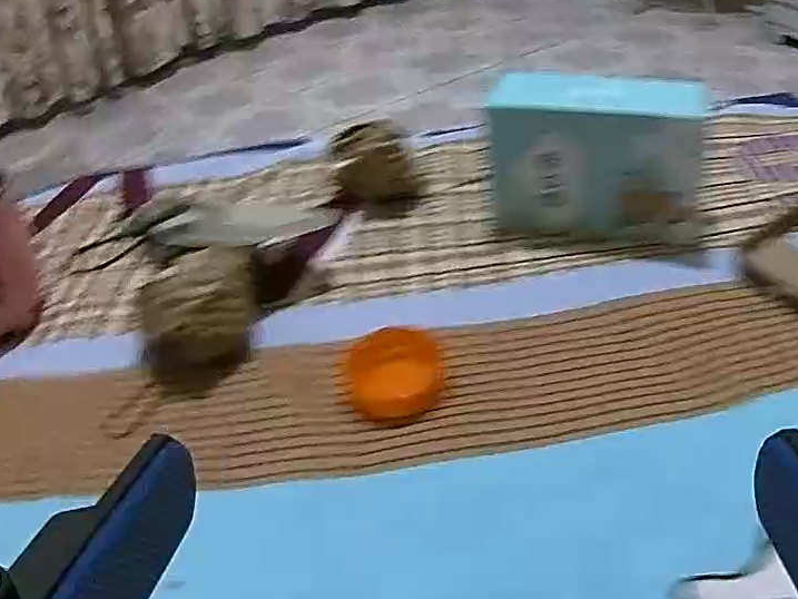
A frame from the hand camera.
How wide should I open the fingers to get around the teal box seen at <584, 155>? Answer in centimetres. A rough figure will do. 10 centimetres
